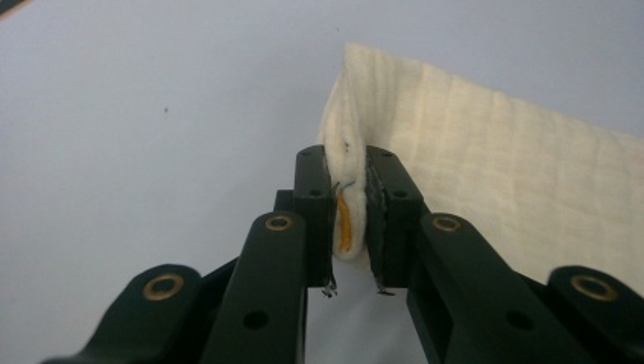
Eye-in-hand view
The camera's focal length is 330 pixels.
Question: Which is farther away in this picture, the spot at column 354, row 70 or the spot at column 386, row 26? Answer in a sentence.
Answer: I'd go with the spot at column 386, row 26.

Question: Tell me the distance between the spot at column 354, row 70 and the spot at column 476, row 128. Tell me briefly.
Answer: Best guess: 5.2 cm.

Question: Let me know the depth of the spot at column 539, row 241. Answer in a sentence.
Answer: Its depth is about 10.8 cm.

Question: Tell which is farther away: the spot at column 476, row 128 or the spot at column 17, row 156. Answer in a sentence.
Answer: It would be the spot at column 17, row 156.

Question: Work out which of the spot at column 142, row 41 and the spot at column 58, row 200 is closer to the camera. Answer in a sentence.
Answer: The spot at column 58, row 200 is nearer.

